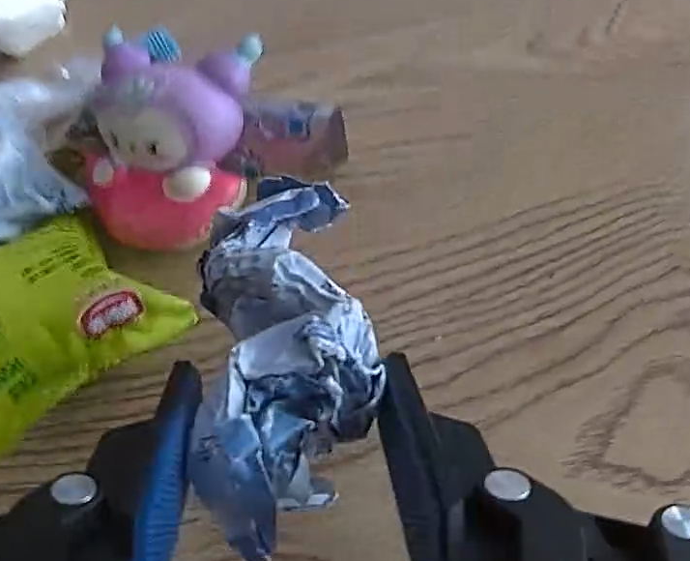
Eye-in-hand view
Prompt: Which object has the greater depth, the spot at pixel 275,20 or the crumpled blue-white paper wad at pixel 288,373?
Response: The spot at pixel 275,20.

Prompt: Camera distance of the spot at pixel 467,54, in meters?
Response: Approx. 0.264 m.

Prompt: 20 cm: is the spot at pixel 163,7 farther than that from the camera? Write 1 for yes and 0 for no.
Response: 1

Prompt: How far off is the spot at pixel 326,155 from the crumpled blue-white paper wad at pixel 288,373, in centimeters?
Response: Approx. 11.9 cm.

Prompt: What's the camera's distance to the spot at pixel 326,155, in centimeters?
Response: Approx. 21.4 cm.

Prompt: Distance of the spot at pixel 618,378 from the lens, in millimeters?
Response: Approx. 172 mm.

